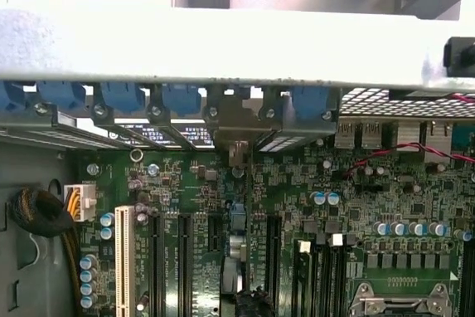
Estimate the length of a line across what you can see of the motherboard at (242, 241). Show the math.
Actual size ≈ 27.6 cm
Opposite edges: (81, 236), (468, 249)
Size in pixels = √((468 − 81)² + (249 − 236)²) = 387 px
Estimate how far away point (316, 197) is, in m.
0.22
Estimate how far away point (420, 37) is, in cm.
7.6
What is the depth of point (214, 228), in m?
0.23
